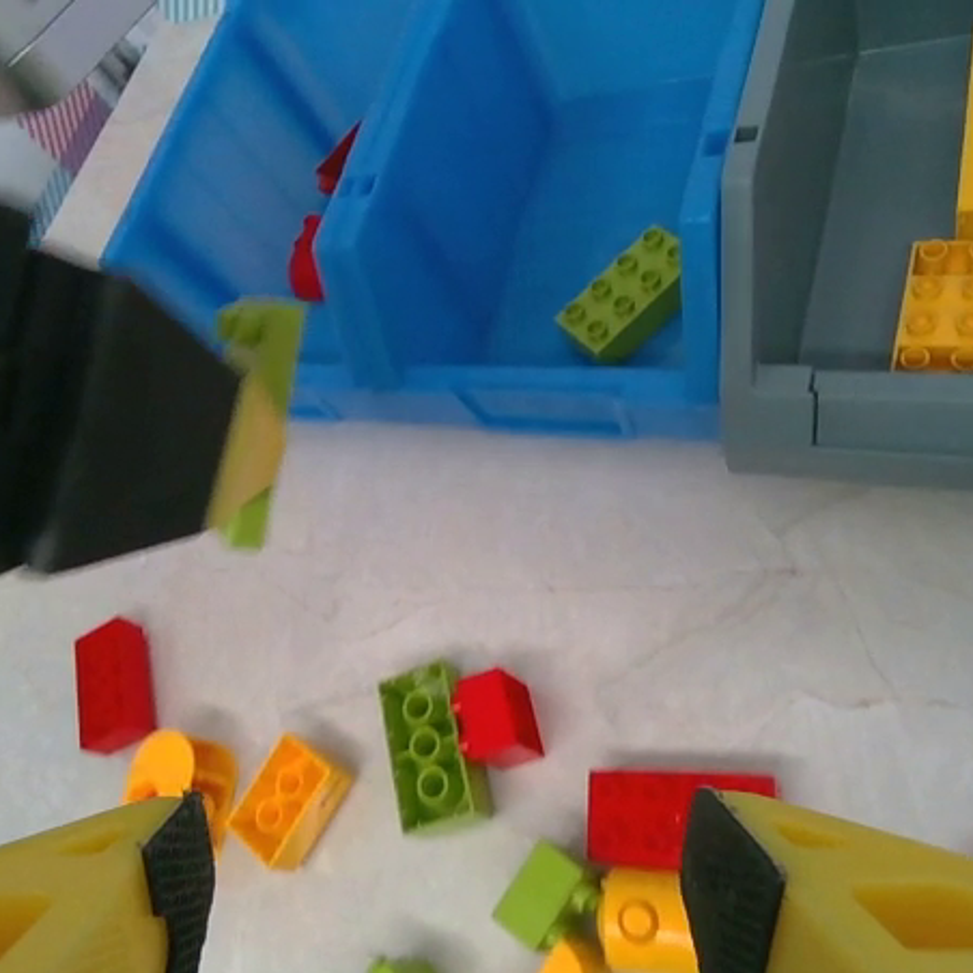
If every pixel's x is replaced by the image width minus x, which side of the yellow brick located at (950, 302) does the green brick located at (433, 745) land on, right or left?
right
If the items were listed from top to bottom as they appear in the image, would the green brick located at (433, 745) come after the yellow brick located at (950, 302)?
yes
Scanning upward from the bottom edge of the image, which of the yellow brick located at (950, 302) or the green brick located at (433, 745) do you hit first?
the green brick
